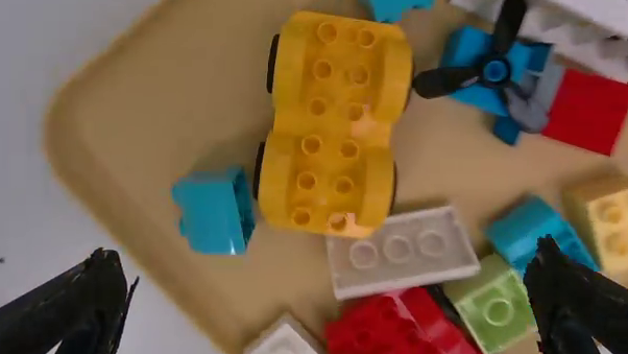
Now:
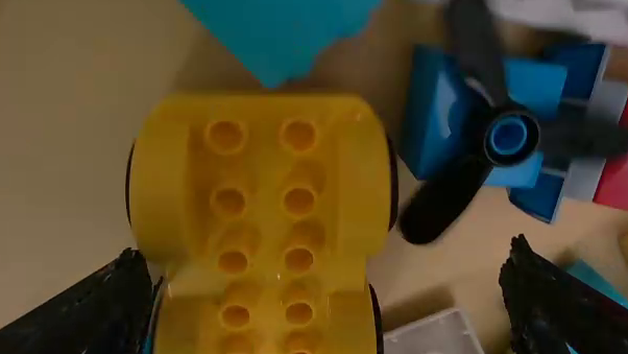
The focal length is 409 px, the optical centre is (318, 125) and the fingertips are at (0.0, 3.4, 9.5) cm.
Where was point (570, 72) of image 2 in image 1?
[533, 59]
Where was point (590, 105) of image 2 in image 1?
[542, 76]
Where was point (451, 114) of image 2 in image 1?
[467, 59]
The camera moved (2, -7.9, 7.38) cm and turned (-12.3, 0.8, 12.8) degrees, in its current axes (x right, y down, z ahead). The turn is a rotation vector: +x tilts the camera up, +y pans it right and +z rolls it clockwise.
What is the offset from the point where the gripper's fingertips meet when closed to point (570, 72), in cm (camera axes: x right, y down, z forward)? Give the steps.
Same point in image 1: (533, 59)
Lens distortion: small
With the camera's turn undone = (533, 59) rotated by (12.3, -0.8, -12.8) degrees = (510, -84)
Shift in y = -84 − 72 = -156 px
Pixels from centre = -84 − 125 = -209 px
Depth = (focal length × move down − pixels from centre × move ahead) / shift = (409 × (-7.9) − (-209) × 7.38) / (-156) = (-3231.1 − (-1542.42)) / (-156) = -1688.68 / (-156) = 10.8 cm
Right of the camera = (x − centre x) × depth / focal length = (570 − 318) × 10.8 / 409 = 6.7 cm
Down from the camera = (y − centre y) × depth / focal length = (72 − 125) × 10.8 / 409 = -1.4 cm
From the fingertips = (right, down, depth) − fingertips = (6.7, -1.4, 10.8) − (0.0, 3.4, 9.5) = (6.7, -4.8, 1.3) cm
Between the fingers? no
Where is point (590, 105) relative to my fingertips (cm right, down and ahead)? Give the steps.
Same point in image 1: (542, 76)
Lens distortion: small
With the camera's turn undone = (542, 76) rotated by (12.3, -0.8, -12.8) degrees = (521, -67)
Shift in y = -67 − 105 = -172 px
Pixels from centre = -67 − 125 = -192 px
Depth = (focal length × move down − pixels from centre × move ahead) / shift = (409 × (-7.9) − (-192) × 7.38) / (-172) = (-3231.1 − (-1416.96)) / (-172) = -1814.14 / (-172) = 10.5 cm
Right of the camera = (x − centre x) × depth / focal length = (590 − 318) × 10.5 / 409 = 7.0 cm
Down from the camera = (y − centre y) × depth / focal length = (105 − 125) × 10.5 / 409 = -0.5 cm
From the fingertips = (right, down, depth) − fingertips = (7.0, -0.5, 10.5) − (0.0, 3.4, 9.5) = (7.0, -3.9, 1.0) cm
Between the fingers? no
